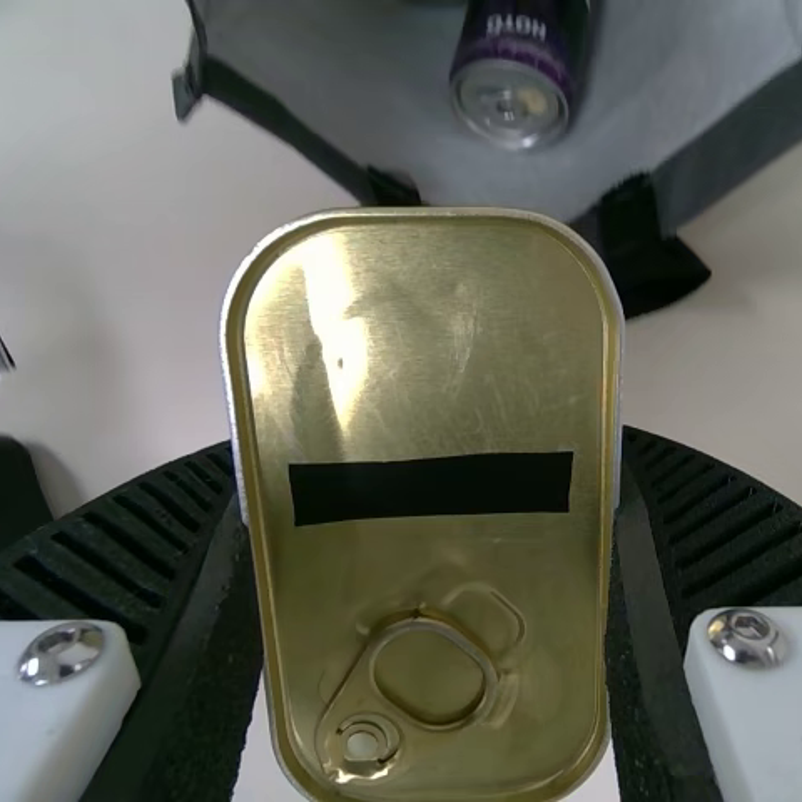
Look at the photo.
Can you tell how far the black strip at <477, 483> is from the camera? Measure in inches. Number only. 4
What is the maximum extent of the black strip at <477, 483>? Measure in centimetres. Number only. 4
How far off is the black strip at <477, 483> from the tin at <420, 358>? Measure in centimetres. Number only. 2
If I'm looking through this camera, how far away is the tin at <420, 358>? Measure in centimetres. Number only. 9
